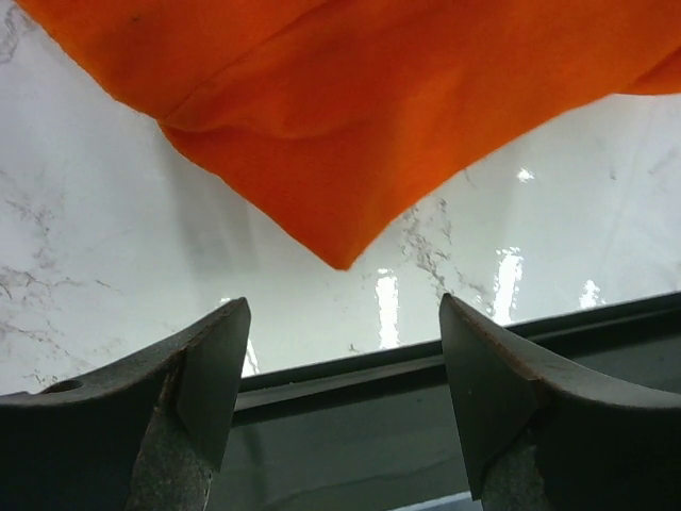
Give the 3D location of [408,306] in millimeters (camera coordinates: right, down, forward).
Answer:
(28, 22, 191)

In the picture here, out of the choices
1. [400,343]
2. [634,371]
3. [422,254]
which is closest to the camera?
[422,254]

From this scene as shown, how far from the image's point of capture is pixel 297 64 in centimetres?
11.9

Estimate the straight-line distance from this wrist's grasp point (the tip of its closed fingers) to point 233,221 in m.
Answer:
0.051

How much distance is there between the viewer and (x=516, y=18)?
0.121 meters

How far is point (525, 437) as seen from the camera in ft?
0.259

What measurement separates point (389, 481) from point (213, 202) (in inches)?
8.32

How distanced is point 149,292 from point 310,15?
0.115 meters

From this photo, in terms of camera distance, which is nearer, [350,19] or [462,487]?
[350,19]

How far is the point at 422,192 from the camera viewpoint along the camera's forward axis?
148 mm

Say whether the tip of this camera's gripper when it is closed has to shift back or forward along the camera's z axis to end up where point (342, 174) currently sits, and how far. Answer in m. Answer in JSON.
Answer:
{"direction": "back", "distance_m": 0.018}

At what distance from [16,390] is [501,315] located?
22.1 cm

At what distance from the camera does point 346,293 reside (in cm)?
18.0

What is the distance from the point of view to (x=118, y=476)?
6.7 centimetres

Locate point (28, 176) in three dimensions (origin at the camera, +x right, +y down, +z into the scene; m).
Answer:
(-0.101, -0.026, 0.131)

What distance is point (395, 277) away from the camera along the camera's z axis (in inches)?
7.11

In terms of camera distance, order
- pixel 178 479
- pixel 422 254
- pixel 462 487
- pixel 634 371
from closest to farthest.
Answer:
pixel 178 479
pixel 422 254
pixel 634 371
pixel 462 487

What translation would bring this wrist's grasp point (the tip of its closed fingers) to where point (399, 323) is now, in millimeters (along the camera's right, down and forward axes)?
(27, 12, 47)

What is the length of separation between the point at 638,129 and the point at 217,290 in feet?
0.591

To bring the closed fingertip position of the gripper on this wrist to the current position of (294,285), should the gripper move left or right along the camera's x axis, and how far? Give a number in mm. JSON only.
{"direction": "left", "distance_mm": 20}

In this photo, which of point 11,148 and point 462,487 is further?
point 462,487

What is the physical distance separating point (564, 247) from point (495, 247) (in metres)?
0.036

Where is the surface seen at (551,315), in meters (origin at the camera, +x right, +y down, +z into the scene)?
(0.106, 0.030, 0.214)

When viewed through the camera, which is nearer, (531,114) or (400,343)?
(531,114)

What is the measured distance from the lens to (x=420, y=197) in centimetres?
14.9

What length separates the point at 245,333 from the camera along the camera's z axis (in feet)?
0.479
